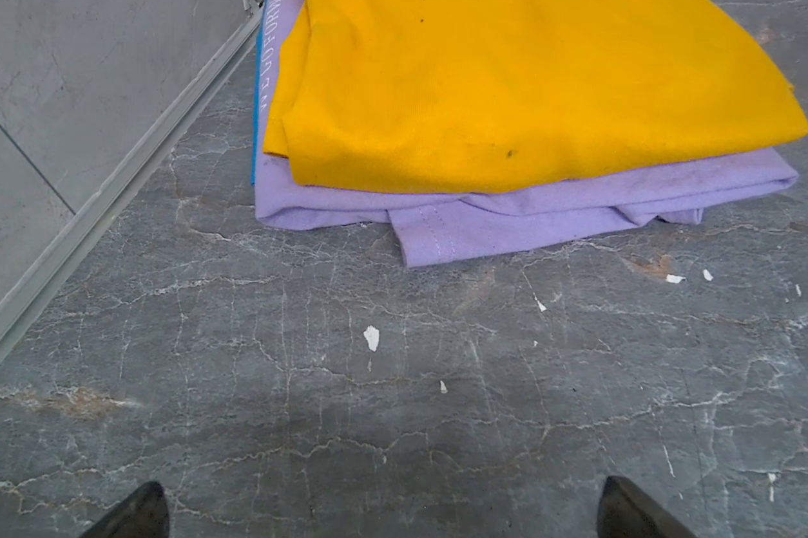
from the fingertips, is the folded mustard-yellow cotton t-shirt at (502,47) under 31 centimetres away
Yes.
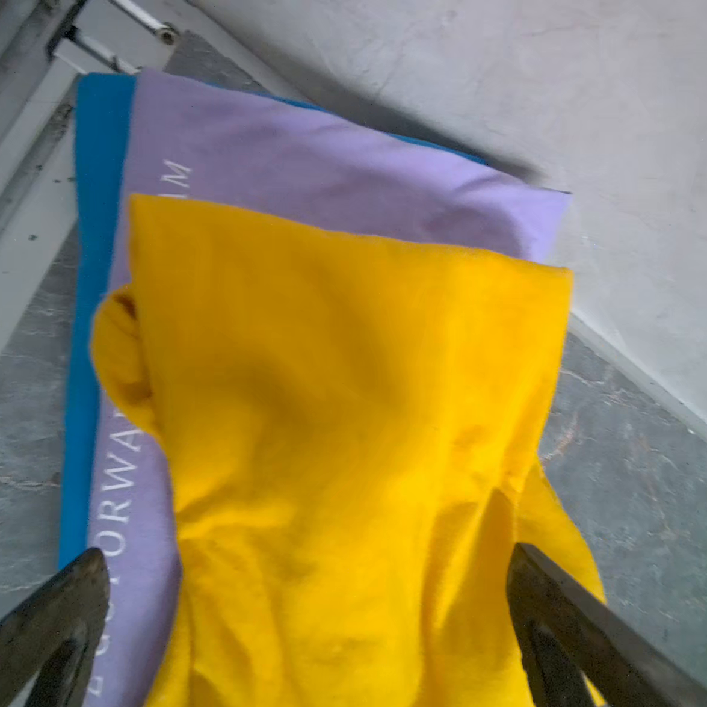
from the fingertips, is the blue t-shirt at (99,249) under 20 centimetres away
Yes.
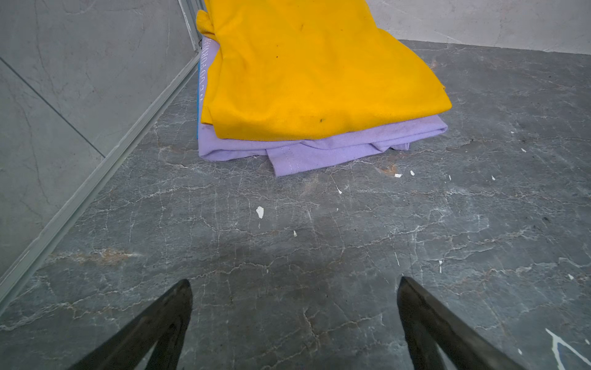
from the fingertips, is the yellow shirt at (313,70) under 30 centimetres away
Yes.
